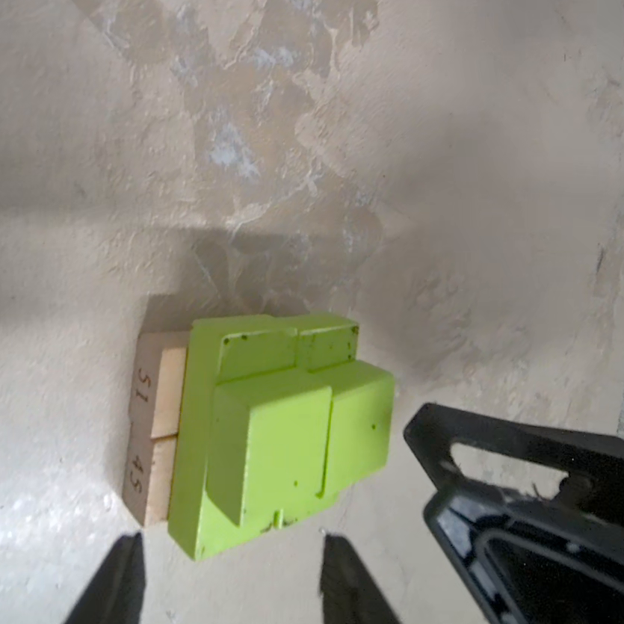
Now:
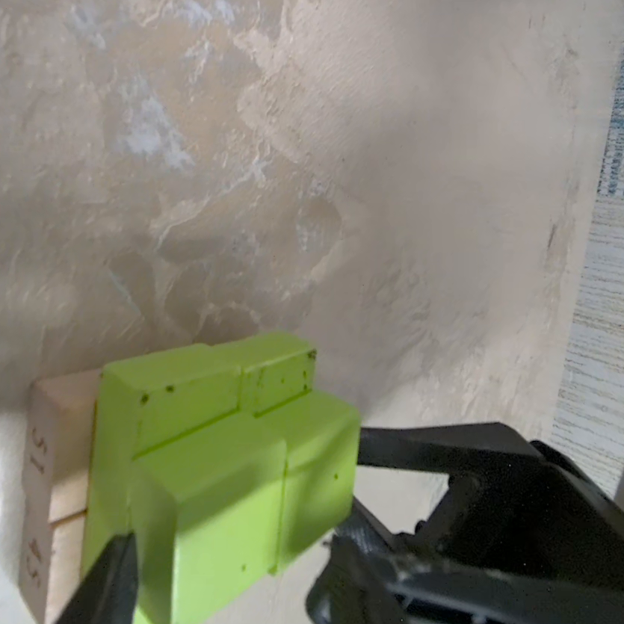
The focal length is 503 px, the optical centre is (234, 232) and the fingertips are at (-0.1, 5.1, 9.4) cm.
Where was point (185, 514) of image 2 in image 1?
[255, 422]
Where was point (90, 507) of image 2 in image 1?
[180, 431]
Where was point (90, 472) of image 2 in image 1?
[181, 403]
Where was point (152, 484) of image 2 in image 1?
[230, 403]
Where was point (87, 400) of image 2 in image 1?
[181, 346]
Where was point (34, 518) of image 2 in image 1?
[137, 439]
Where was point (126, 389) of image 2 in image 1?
[211, 334]
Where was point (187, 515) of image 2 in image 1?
[256, 424]
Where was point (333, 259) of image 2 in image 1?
[375, 262]
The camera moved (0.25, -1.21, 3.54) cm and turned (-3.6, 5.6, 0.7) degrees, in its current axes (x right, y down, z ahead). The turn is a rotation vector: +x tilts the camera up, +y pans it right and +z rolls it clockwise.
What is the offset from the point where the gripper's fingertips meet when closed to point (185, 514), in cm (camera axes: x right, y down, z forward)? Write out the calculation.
In image 1: (255, 422)
Lens distortion: small
Corrected for the turn = (255, 422) rotated by (3.6, -5.6, -0.7) degrees = (208, 387)
Shift in y = 387 - 514 = -127 px
Pixels from centre = 387 - 232 = 155 px
Depth = (focal length * move down - pixels from centre * move ahead) / shift = (503 * (-1.21) - 155 * 3.54) / (-127) = (-608.63 - 548.7) / (-127) = -1157.33 / (-127) = 9.1 cm
Right of the camera ≈ -0.9 cm
Down from the camera ≈ 4.8 cm
Offset = (right, down, depth) - fingertips = (-0.9, 4.8, 9.1) - (-0.1, 5.1, 9.4) = (-0.8, -0.3, -0.3) cm
Between the fingers? yes
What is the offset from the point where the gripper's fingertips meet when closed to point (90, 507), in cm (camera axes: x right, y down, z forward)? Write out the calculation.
In image 1: (180, 431)
Lens distortion: small
Corrected for the turn = (180, 431) rotated by (3.6, -5.6, -0.7) degrees = (134, 399)
Shift in y = 399 - 507 = -108 px
Pixels from centre = 399 - 232 = 167 px
Depth = (focal length * move down - pixels from centre * move ahead) / shift = (503 * (-1.21) - 167 * 3.54) / (-108) = (-608.63 - 591.18) / (-108) = -1199.81 / (-108) = 11.1 cm
Right of the camera ≈ -3.2 cm
Down from the camera ≈ 5.7 cm
Offset = (right, down, depth) - fingertips = (-3.2, 5.7, 11.1) - (-0.1, 5.1, 9.4) = (-3.1, 0.6, 1.7) cm
Between the fingers? maybe
